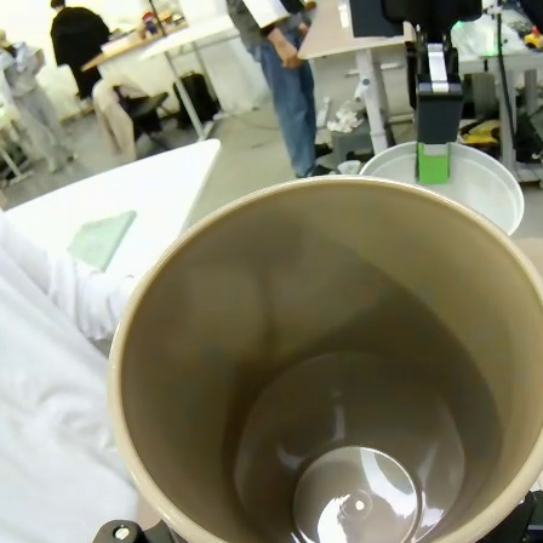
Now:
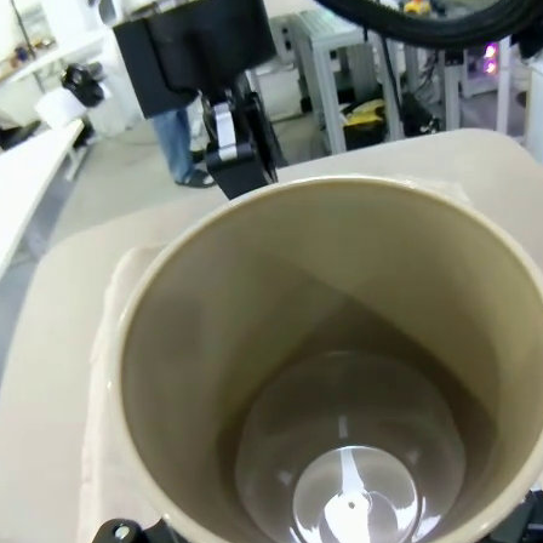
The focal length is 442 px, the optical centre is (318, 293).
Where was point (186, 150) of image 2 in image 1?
[310, 144]
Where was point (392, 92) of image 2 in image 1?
[506, 115]
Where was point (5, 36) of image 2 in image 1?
[133, 7]
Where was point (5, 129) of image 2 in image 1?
[133, 97]
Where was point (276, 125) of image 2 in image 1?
[397, 127]
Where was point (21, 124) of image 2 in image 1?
[149, 94]
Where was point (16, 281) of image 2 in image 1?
hidden
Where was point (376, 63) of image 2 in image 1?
[496, 82]
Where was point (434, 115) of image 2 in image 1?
out of view
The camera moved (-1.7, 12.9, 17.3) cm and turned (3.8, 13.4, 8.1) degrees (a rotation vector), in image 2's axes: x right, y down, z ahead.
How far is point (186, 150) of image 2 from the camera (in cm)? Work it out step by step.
In image 1: (310, 144)
Lens distortion: too large to triangulate
Estimated depth ≈ 204.3 cm
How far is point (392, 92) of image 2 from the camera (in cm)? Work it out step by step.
In image 1: (506, 115)
Lens distortion: too large to triangulate
Estimated depth ≈ 173.1 cm
